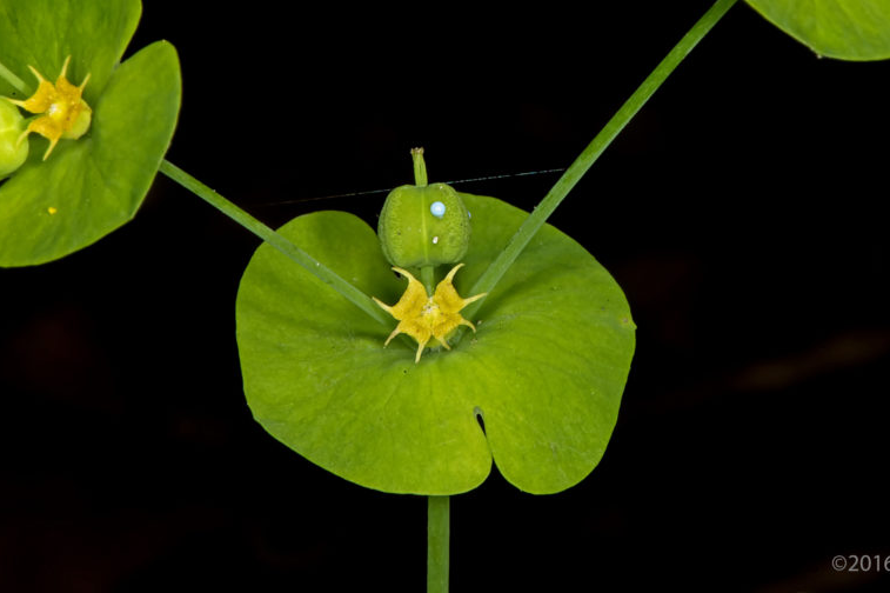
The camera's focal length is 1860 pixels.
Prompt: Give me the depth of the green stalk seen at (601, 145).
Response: 0.070 meters

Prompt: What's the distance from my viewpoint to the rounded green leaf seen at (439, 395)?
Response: 0.073 meters

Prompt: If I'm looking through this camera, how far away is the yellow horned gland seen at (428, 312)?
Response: 0.073 meters

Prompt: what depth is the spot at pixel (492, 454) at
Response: 0.073 meters

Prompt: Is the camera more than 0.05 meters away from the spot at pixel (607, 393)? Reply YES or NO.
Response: YES

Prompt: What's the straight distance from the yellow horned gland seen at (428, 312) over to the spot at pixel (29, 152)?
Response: 0.017 meters

